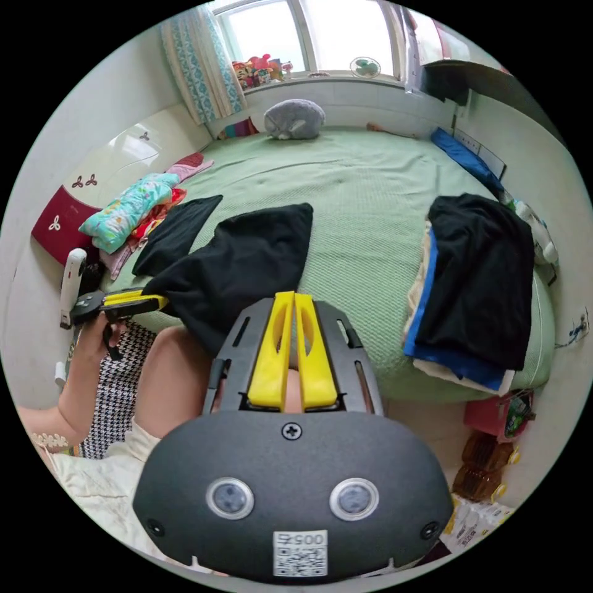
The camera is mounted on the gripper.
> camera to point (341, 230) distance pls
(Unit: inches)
15.2 inches
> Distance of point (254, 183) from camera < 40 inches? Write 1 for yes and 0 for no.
1
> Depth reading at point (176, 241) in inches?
18.4 inches
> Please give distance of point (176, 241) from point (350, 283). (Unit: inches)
21.4 inches
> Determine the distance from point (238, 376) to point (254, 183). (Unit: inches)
28.3 inches
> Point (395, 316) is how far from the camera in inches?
11.1 inches
